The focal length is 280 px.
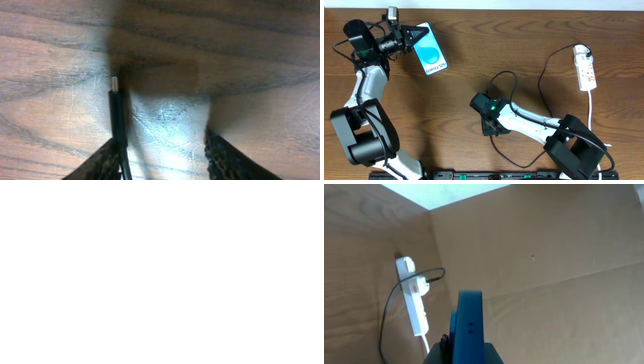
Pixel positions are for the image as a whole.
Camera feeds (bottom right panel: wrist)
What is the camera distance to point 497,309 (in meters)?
1.076

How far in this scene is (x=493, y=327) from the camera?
3.538ft

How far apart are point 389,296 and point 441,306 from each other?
361mm

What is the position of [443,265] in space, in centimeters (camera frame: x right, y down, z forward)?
(-16.8, -3.3, 110.5)

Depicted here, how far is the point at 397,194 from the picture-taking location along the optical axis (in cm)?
81.7

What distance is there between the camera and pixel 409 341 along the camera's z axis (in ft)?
2.194

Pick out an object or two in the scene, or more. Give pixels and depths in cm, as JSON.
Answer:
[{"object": "cardboard sheet", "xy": [575, 268], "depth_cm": 102.8}]

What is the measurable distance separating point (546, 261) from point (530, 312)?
0.200 meters

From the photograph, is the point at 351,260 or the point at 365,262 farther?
the point at 365,262

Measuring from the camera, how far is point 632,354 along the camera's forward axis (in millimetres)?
1011

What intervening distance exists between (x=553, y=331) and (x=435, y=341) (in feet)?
1.507

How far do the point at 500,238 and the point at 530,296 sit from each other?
24.9 centimetres

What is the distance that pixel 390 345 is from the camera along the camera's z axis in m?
0.576

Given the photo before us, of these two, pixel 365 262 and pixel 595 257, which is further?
pixel 595 257

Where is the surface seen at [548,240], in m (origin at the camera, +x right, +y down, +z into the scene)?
(0.238, -0.125, 1.035)

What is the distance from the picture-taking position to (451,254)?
1097mm

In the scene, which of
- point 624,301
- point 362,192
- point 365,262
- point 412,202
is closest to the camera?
point 365,262

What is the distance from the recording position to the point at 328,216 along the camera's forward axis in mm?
467
